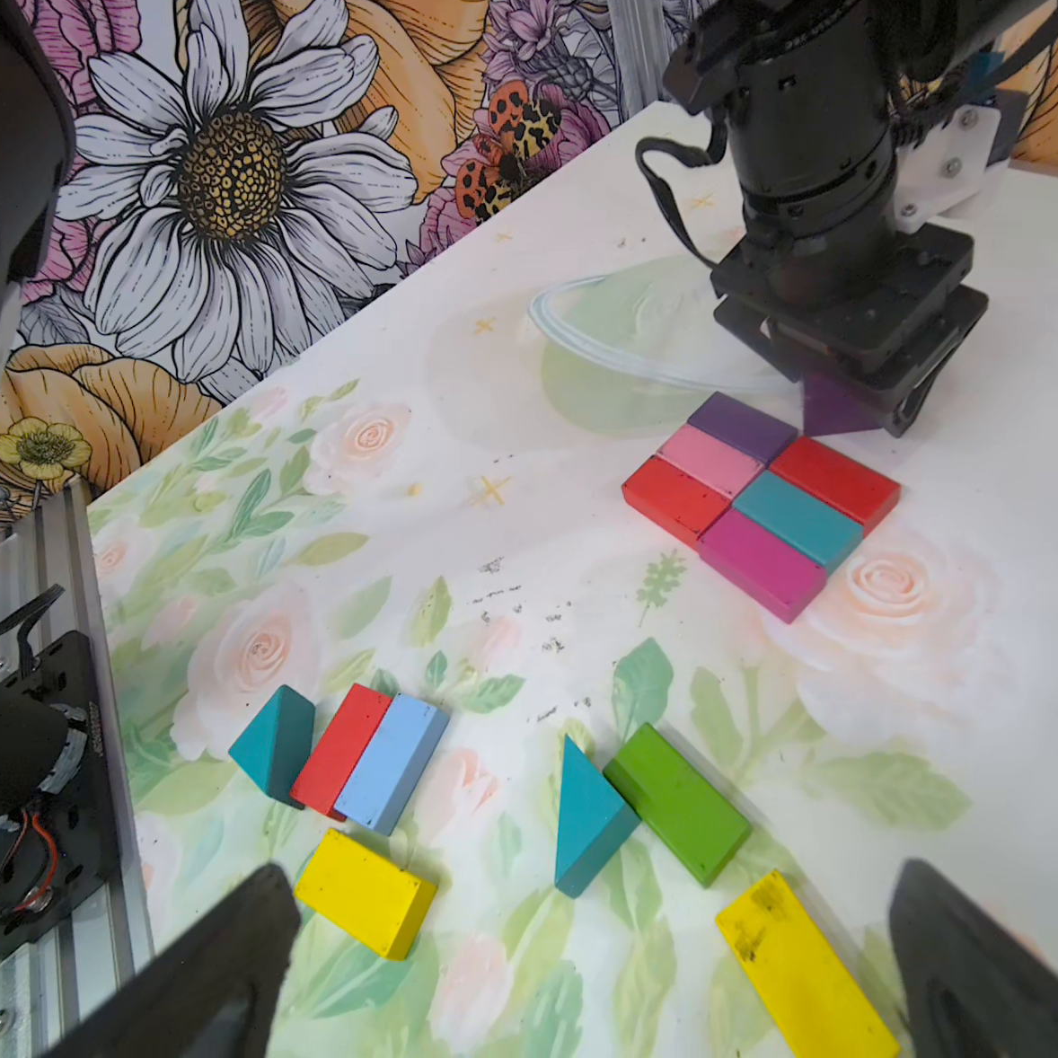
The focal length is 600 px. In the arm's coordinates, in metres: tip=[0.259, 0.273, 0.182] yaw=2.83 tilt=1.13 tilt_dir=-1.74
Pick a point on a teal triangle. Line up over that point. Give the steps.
Teal triangle: pixel (584, 821)
Spot straight below the gripper: (723, 972)
Gap right in the image ≈ -0.046 m
Gap up in the image ≈ 0.046 m
Image right, in the arm's axes = (cos(yaw), sin(yaw)) = (cos(2.83), sin(2.83)) = (-0.952, 0.307)
Image up, in the arm's axes = (-sin(yaw), cos(yaw)) = (-0.307, -0.952)
Move = gap right × image right + gap up × image up = -0.046 × (-0.952, 0.307) + 0.046 × (-0.307, -0.952) = (0.030, -0.058) m
Target = tip + move = (0.259, 0.273) + (0.030, -0.058) = (0.289, 0.215) m
Length of the move = √(0.030² + (-0.058)²) = 0.065 m
Already lined up (within 0.02 m)? 0.065 ≥ 0.02, so no
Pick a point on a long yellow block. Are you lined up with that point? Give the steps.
Long yellow block: pixel (801, 969)
Spot straight below the gripper: (723, 972)
Gap right in the image ≈ 0.028 m
Gap up in the image ≈ 0.000 m
Image right, in the arm's axes = (cos(yaw), sin(yaw)) = (cos(2.83), sin(2.83)) = (-0.952, 0.307)
Image up, in the arm's axes = (-sin(yaw), cos(yaw)) = (-0.307, -0.952)
Move = gap right × image right + gap up × image up = 0.028 × (-0.952, 0.307) + 0.000 × (-0.307, -0.952) = (-0.027, 0.009) m
Target = tip + move = (0.259, 0.273) + (-0.027, 0.009) = (0.232, 0.282) m
Length of the move = √((-0.027)² + 0.009²) = 0.028 m
Lined up (within 0.02 m)? 0.028 ≥ 0.02, so no
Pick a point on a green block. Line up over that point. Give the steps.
Green block: pixel (675, 800)
Spot straight below the gripper: (723, 972)
Gap right in the image ≈ -0.011 m
Gap up in the image ≈ 0.055 m
Image right, in the arm's axes = (cos(yaw), sin(yaw)) = (cos(2.83), sin(2.83)) = (-0.952, 0.307)
Image up, in the arm's axes = (-sin(yaw), cos(yaw)) = (-0.307, -0.952)
Move = gap right × image right + gap up × image up = -0.011 × (-0.952, 0.307) + 0.055 × (-0.307, -0.952) = (-0.006, -0.056) m
Target = tip + move = (0.259, 0.273) + (-0.006, -0.056) = (0.253, 0.217) m
Length of the move = √((-0.006)² + (-0.056)²) = 0.056 m
Already lined up (within 0.02 m)? 0.056 ≥ 0.02, so no
